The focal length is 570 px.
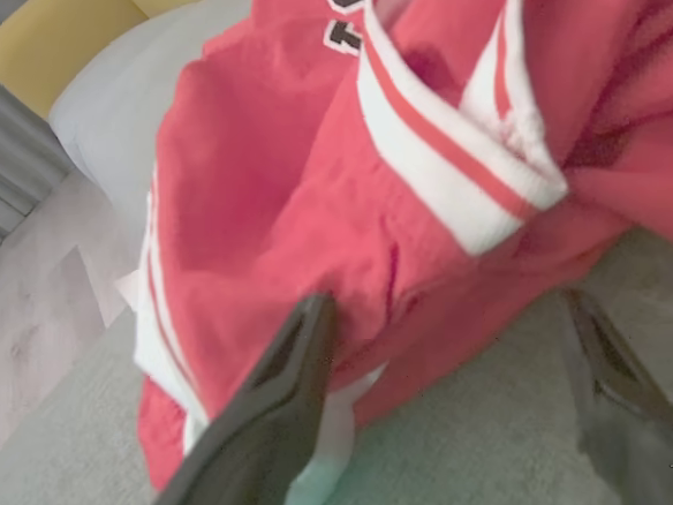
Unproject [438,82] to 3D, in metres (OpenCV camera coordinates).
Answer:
(0.021, -0.035, 0.113)

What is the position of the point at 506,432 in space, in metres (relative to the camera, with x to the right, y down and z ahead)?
(0.036, 0.038, 0.113)

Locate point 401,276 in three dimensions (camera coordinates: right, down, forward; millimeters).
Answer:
(12, 4, 101)

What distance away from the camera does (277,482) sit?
0.257 feet

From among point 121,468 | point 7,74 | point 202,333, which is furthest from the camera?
point 7,74

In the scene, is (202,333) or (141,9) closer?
(202,333)

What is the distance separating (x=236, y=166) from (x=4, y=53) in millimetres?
2738

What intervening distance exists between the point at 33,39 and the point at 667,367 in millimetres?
2818

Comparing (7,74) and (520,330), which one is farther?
(7,74)

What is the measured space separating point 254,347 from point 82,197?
2847mm

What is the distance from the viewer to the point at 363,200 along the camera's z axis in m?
0.111

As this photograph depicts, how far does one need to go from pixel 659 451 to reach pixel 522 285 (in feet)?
0.191

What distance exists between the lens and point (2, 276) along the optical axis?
8.941ft

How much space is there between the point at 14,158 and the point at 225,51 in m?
3.584

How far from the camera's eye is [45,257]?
7.902ft

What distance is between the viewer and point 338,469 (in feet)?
0.434

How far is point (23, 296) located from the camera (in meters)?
2.210

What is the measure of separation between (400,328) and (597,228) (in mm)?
45

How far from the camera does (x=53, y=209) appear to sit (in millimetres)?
2996

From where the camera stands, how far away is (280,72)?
0.182 metres

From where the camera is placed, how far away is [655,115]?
0.096 meters

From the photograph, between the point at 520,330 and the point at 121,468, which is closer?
the point at 520,330

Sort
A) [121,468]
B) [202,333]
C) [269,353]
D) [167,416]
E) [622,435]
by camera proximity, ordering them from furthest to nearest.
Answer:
[121,468] > [167,416] > [202,333] > [269,353] > [622,435]
